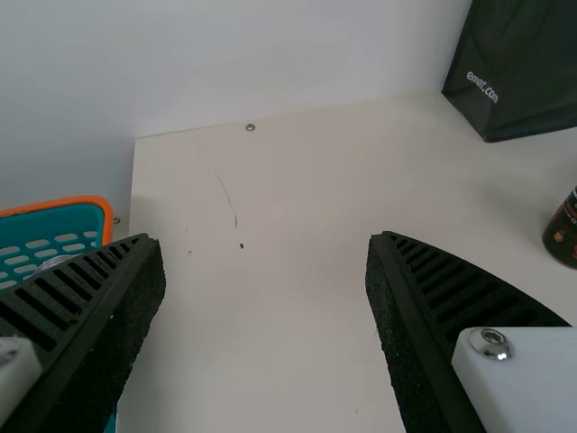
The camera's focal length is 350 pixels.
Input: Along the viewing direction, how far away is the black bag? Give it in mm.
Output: 425 millimeters
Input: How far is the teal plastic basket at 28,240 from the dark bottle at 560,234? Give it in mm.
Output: 589 millimeters
